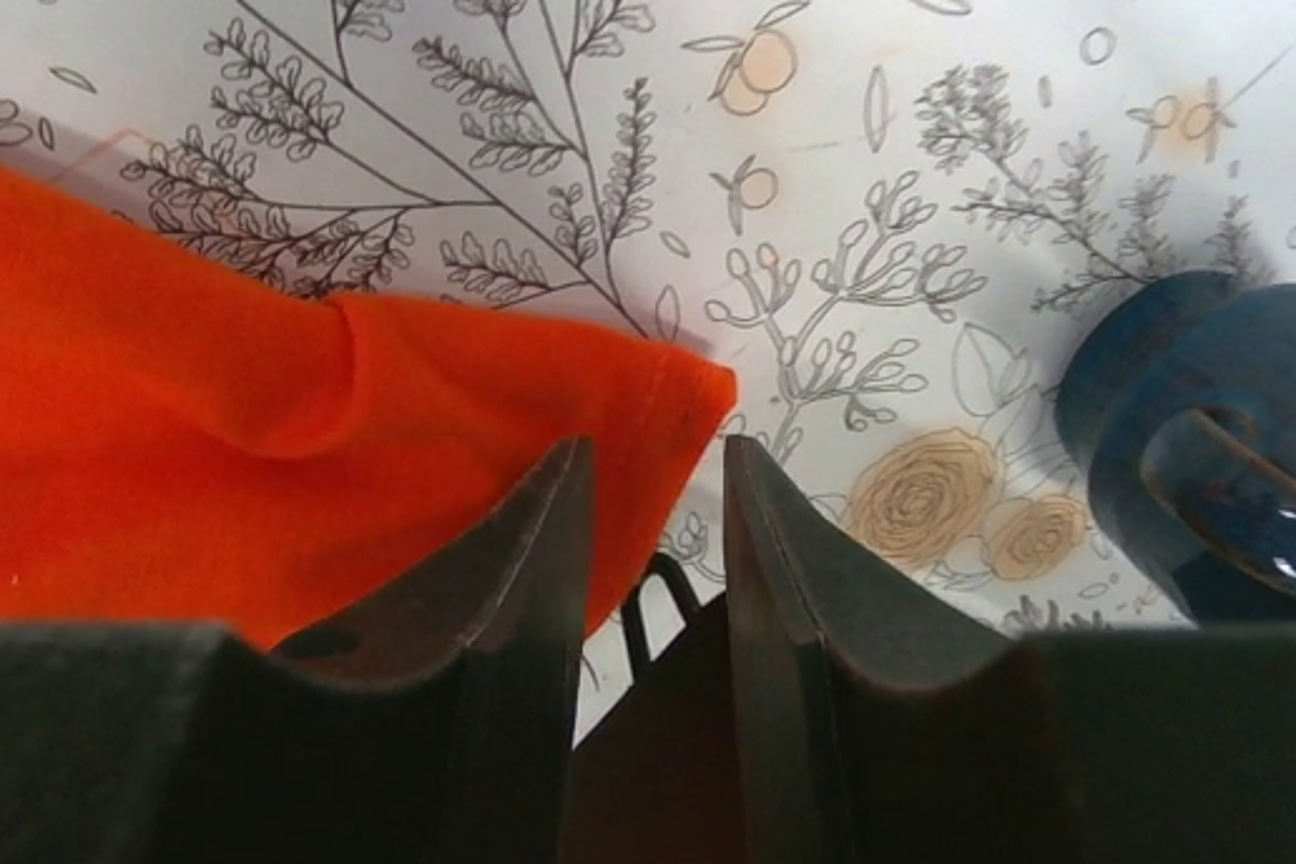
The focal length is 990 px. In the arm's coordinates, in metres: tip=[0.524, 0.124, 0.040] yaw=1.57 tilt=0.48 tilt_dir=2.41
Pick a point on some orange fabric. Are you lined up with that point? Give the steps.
Orange fabric: at (116, 430)
Spot straight below the gripper: (626, 399)
Gap right in the image ≈ -0.073 m
Gap up in the image ≈ 0.011 m (as if seen from straight overhead; perspective puts the point's pixel below the landing spot)
Image right, in the arm's axes = (cos(yaw), sin(yaw)) = (cos(1.57), sin(1.57)) = (0.001, 1.000)
Image up, in the arm's axes = (-sin(yaw), cos(yaw)) = (-1.000, 0.001)
Move = gap right · image right + gap up · image up = -0.073 · (0.001, 1.000) + 0.011 · (-1.000, 0.001) = (-0.011, -0.073) m
New position = tip + move = (0.524, 0.124) + (-0.011, -0.073) = (0.513, 0.051) m
Distance to move = √((-0.011)² + (-0.073)²) = 0.074 m
Lined up (within 0.02 m)? 0.074 ≥ 0.02, so no
